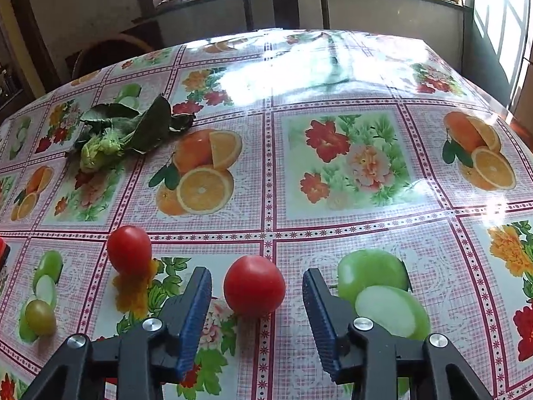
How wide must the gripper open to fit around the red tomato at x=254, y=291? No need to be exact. 3 cm
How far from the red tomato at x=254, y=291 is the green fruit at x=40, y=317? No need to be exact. 15 cm
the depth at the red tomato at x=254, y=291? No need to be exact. 12 cm
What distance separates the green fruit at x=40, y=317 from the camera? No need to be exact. 12 cm
